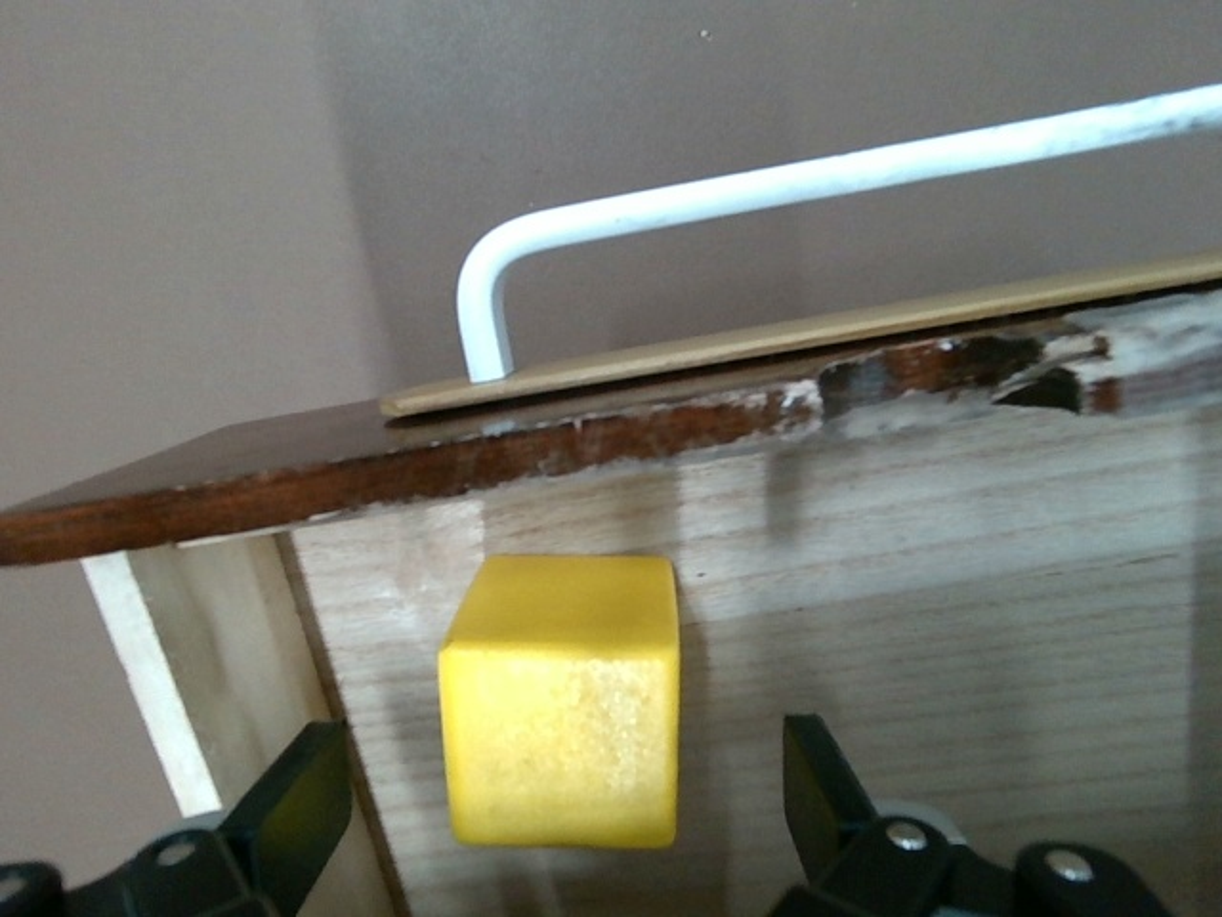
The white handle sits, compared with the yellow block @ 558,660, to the right in the photo.
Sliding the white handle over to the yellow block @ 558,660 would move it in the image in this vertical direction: down.
